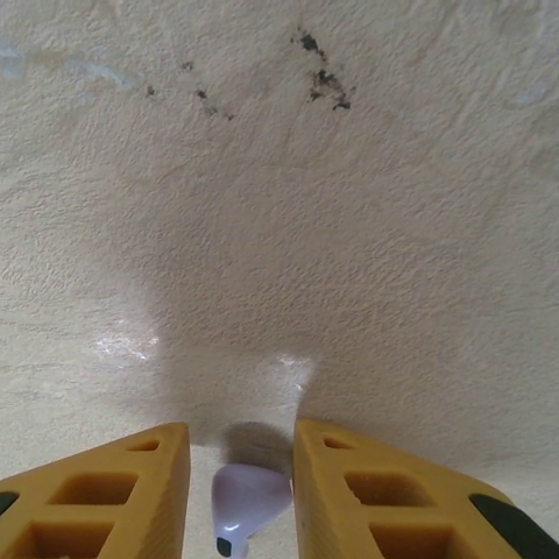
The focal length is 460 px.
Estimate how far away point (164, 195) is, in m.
0.073
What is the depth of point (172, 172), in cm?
7.1
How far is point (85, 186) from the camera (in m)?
0.075
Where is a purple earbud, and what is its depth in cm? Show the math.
Position in the image: (250, 495)
Edges: (212, 511), (283, 511)
Apparent span = 283 - 212 = 71 px
Physical span ≈ 1.4 cm
Distance = focal length × physical span / apparent span = 460 × 1.4 / 71 = 9.1 cm
